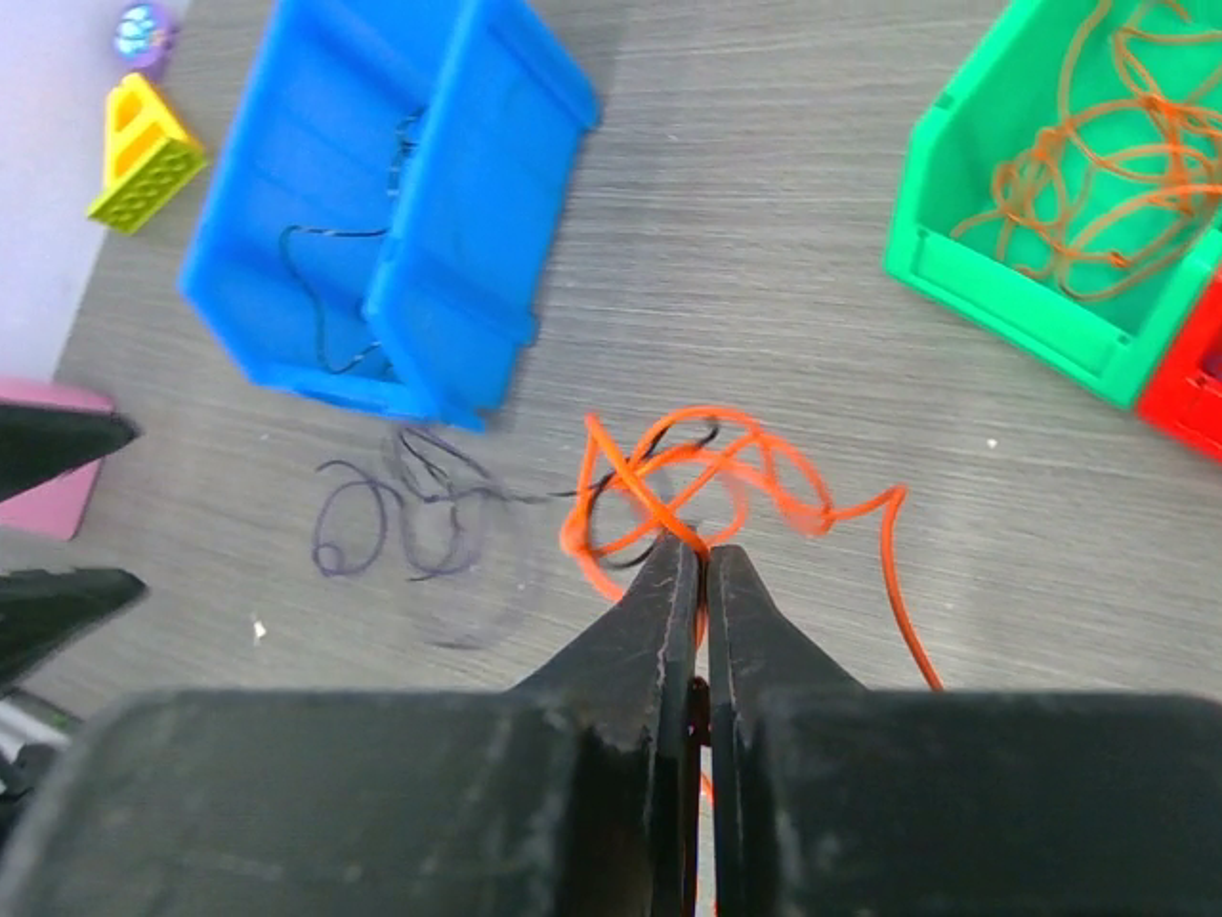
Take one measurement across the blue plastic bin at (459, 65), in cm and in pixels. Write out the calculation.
True size ≈ 17.7 cm
Opposite edges: (228, 145), (550, 240)
Size in pixels = sqrt((550 - 228)^2 + (240 - 145)^2) = 336 px
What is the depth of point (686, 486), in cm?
41.6
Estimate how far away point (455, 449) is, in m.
0.481
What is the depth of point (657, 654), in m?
0.090
